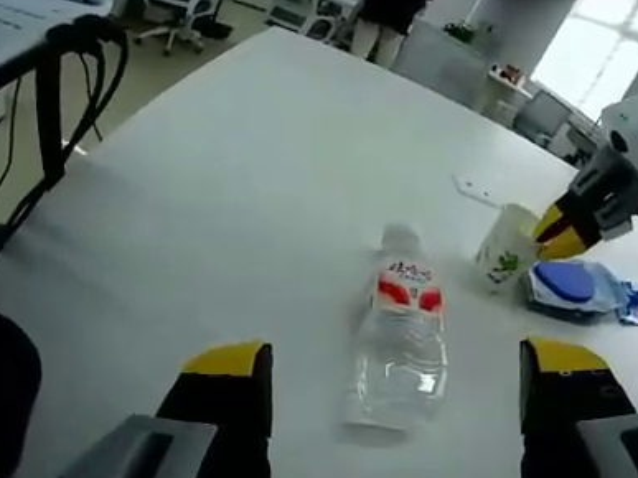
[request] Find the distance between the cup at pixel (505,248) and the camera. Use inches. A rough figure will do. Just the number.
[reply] 12
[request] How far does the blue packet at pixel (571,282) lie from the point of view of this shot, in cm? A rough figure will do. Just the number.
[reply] 37
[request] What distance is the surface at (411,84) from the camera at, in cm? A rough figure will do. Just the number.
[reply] 91
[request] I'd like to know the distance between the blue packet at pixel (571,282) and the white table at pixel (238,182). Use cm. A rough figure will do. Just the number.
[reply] 43
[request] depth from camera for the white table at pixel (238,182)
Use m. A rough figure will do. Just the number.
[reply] 0.33
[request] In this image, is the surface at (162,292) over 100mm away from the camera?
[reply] Yes
